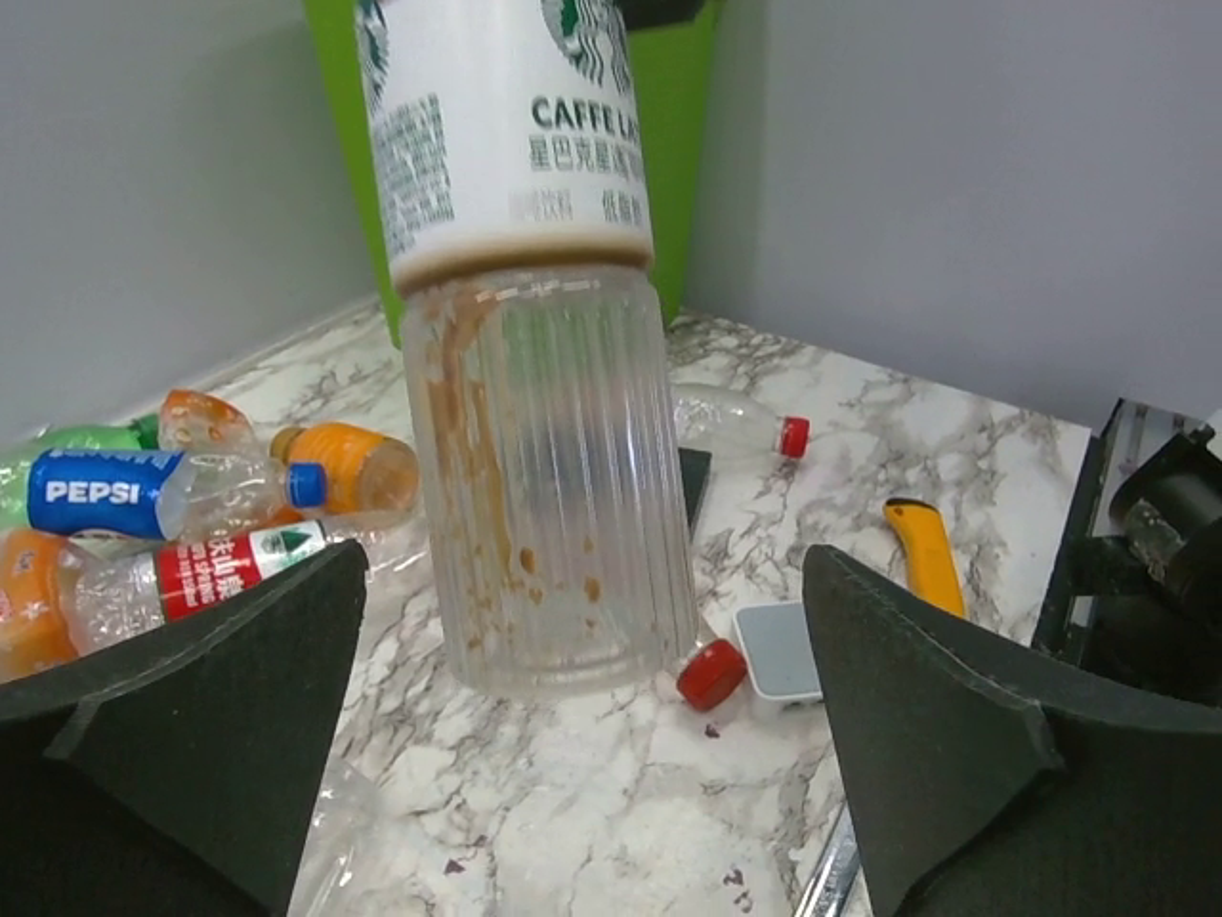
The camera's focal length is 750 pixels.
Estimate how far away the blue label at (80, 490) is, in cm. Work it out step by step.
Actual size ≈ 7.5 cm
Opposite edges: (30, 487), (159, 495)
Apparent size = sqrt((159 - 30)^2 + (495 - 487)^2) = 129 px
Distance = focal length * actual size / apparent size = 750 * 7.5 / 129 = 43.6 cm
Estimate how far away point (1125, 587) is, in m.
0.42
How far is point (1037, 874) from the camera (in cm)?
6.9
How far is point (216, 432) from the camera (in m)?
0.57
